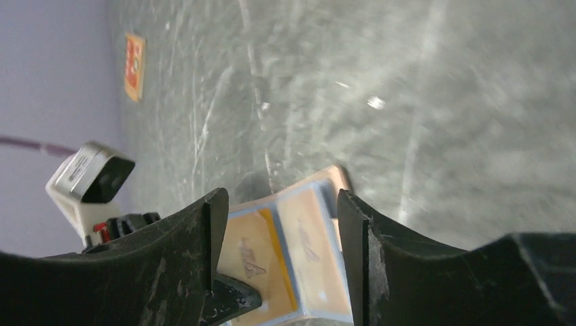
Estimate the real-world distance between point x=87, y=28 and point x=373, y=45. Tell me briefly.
They're about 29.0 inches apart.
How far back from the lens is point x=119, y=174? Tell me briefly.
That's 9.5 inches.
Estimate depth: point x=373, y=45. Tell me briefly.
Close to 7.1 inches.
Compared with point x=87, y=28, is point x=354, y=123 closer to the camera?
yes
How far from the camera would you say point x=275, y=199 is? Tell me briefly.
Somewhere near 10.1 inches.
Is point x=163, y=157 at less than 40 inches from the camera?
yes
